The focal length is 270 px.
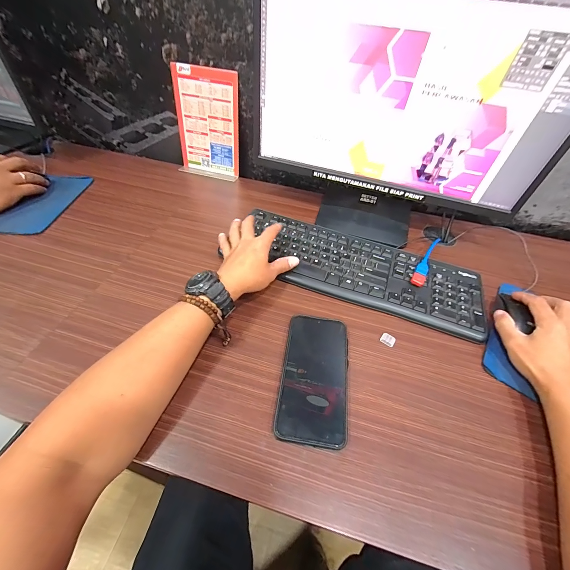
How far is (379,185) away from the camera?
0.514m

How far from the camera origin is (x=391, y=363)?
361mm

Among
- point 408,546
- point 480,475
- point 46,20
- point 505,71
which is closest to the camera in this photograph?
point 408,546

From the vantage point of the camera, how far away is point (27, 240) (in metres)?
0.473

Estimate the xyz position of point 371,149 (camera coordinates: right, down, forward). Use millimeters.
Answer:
(154, -242, 475)

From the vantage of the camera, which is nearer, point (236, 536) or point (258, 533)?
point (236, 536)

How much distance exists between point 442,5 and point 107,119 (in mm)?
758

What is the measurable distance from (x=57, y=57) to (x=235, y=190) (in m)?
0.517

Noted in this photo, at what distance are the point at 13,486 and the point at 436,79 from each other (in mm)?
640

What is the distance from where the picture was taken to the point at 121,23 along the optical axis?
547 millimetres

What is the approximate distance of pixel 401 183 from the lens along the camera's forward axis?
0.500 m

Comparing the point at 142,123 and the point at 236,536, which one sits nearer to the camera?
the point at 236,536

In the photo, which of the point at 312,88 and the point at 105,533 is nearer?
the point at 312,88

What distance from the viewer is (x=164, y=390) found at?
0.919 feet

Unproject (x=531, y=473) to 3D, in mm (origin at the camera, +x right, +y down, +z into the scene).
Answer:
(261, 200, 283)

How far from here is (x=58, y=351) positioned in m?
0.340

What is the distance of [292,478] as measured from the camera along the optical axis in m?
0.267

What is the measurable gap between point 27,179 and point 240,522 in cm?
77.1

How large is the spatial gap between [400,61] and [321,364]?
0.448 m

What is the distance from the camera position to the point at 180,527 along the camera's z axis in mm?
448

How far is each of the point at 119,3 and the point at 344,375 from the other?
0.798 m

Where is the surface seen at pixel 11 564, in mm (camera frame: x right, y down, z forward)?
(-166, 170, 162)

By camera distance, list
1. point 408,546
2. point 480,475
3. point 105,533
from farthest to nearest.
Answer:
1. point 105,533
2. point 480,475
3. point 408,546
